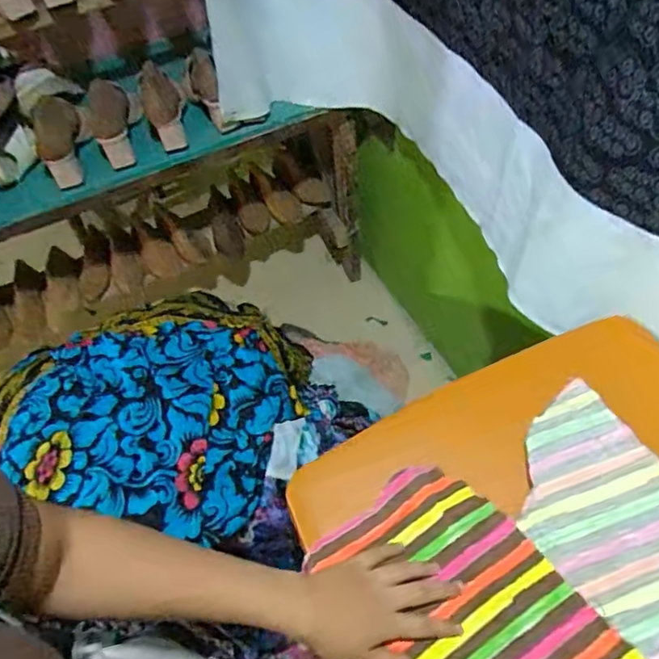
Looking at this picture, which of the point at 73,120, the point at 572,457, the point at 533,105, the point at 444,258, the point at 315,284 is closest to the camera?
the point at 572,457

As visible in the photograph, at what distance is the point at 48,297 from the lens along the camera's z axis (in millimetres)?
1426

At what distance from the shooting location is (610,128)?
55.6cm

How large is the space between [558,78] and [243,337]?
534 millimetres

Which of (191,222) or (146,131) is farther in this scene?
(191,222)

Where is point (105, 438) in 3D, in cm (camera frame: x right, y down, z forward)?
(-28.9, 14.1, 73.4)

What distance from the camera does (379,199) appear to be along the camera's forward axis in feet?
4.55

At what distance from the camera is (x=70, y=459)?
0.72 metres

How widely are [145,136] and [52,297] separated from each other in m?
0.55

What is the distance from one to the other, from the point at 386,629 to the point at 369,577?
0.04m

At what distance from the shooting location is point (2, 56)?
3.483 ft

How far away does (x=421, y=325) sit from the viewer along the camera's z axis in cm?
163.0

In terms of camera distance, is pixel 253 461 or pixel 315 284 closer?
pixel 253 461

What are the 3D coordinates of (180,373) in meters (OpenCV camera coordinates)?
(-0.207, 0.061, 0.789)

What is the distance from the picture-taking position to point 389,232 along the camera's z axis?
1.48 meters

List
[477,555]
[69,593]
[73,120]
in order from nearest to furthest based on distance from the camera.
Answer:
[69,593]
[477,555]
[73,120]

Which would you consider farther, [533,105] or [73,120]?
[73,120]

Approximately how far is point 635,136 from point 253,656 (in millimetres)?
1080

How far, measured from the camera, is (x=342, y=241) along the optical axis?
156.3 cm

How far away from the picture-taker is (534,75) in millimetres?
659

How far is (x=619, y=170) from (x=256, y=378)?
51.2 centimetres

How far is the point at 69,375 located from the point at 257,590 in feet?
1.62

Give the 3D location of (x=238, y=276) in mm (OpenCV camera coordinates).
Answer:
(-265, -155, 1661)
